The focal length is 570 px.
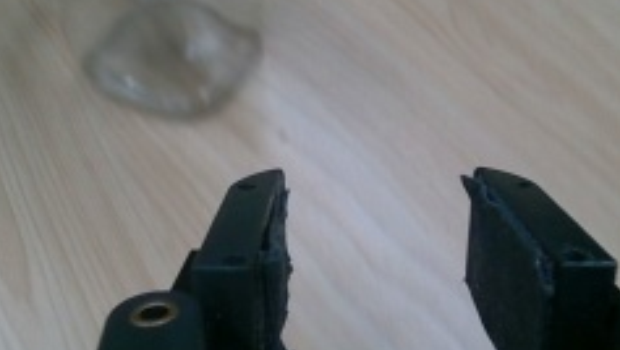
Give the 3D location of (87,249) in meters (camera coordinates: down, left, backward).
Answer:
(0.027, 0.081, -0.212)

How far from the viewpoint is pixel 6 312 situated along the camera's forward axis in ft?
0.647

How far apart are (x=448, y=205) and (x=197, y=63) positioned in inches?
4.66

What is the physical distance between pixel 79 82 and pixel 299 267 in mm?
132

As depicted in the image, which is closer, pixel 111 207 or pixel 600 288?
pixel 600 288

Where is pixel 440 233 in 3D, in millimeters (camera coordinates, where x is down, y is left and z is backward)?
(23, -52, -222)

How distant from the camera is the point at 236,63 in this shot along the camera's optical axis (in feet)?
0.837

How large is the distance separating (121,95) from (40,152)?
1.59 inches

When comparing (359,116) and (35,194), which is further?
(359,116)

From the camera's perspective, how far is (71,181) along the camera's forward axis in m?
0.228

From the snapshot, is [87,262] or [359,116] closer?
[87,262]

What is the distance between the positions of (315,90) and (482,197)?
17.7 cm

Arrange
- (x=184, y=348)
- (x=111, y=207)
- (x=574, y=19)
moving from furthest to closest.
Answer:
(x=574, y=19)
(x=111, y=207)
(x=184, y=348)

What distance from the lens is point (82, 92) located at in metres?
0.254

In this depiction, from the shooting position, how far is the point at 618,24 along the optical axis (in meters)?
0.297

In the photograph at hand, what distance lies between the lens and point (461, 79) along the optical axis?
0.269 m

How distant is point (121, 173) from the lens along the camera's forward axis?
0.757ft

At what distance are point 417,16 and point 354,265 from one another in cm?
14.6

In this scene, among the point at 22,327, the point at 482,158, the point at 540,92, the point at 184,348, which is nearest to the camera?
the point at 184,348

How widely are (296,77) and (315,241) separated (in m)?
0.085

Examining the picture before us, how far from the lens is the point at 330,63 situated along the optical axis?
0.271 metres

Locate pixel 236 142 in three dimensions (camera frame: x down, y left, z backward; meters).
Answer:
(-0.014, 0.031, -0.243)

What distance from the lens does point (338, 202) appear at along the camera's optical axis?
228 millimetres
